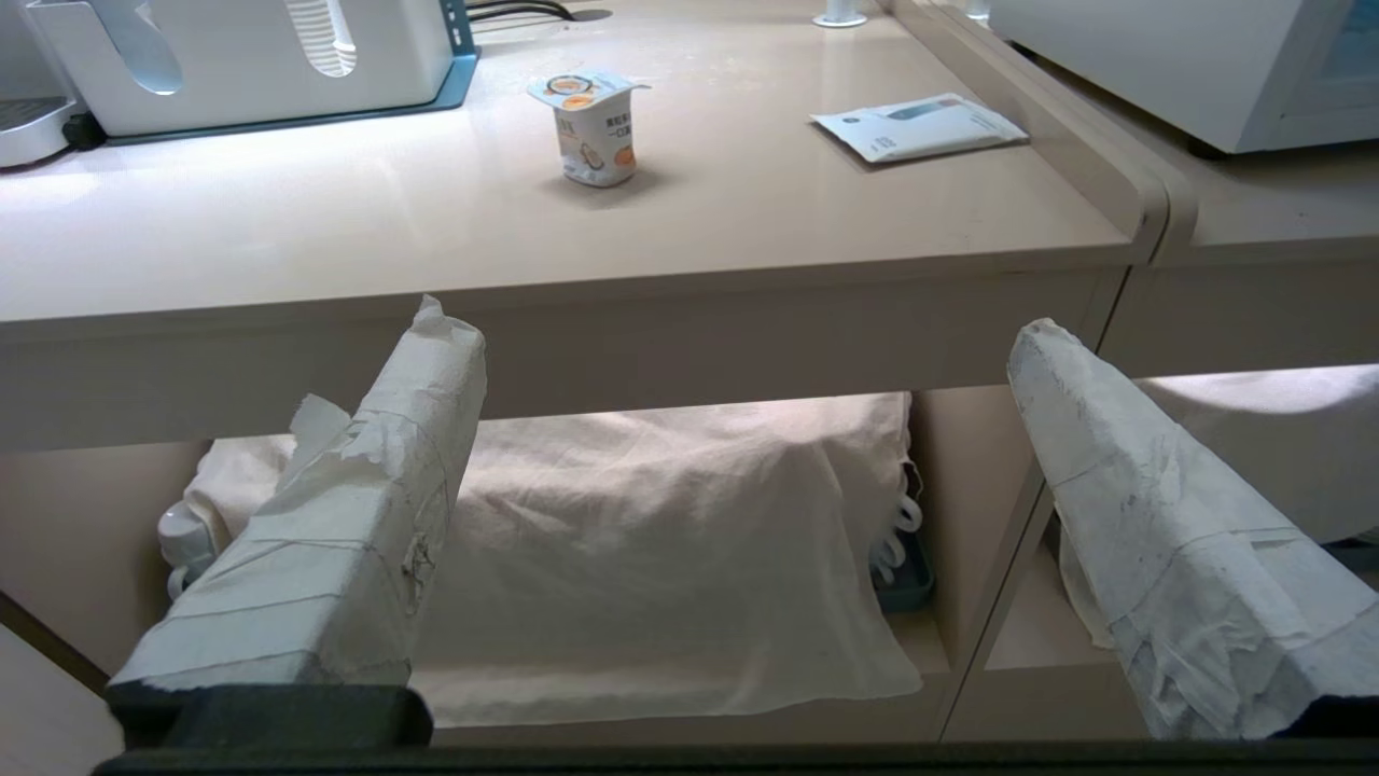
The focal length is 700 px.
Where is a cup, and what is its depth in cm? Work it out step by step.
Location: (590, 127)
Opposite edges: (581, 71), (583, 184)
Size in pixels = sqrt((583 - 581)**2 + (184 - 71)**2) = 113 px
Actual size ~ 7.2 cm
Distance from the camera = focal length * actual size / size in pixels = 700 * 7.2 / 113 = 44.6 cm
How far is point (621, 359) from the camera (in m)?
0.416
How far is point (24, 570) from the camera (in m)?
0.572
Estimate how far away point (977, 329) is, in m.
0.412
